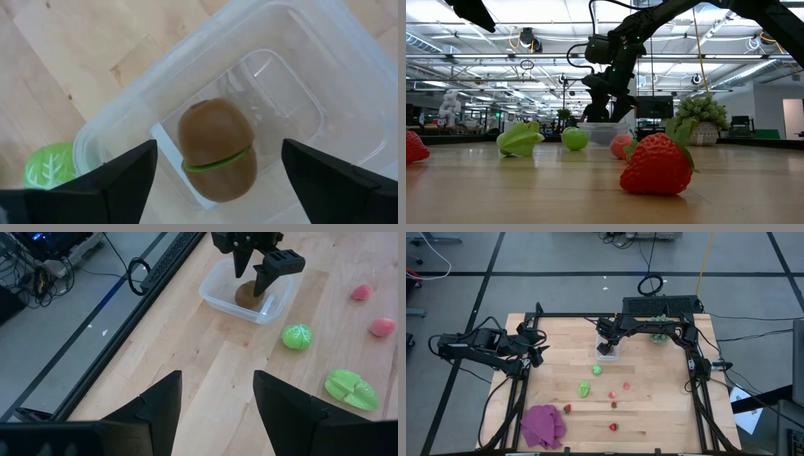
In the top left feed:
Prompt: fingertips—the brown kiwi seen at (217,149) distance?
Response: 0.3 centimetres

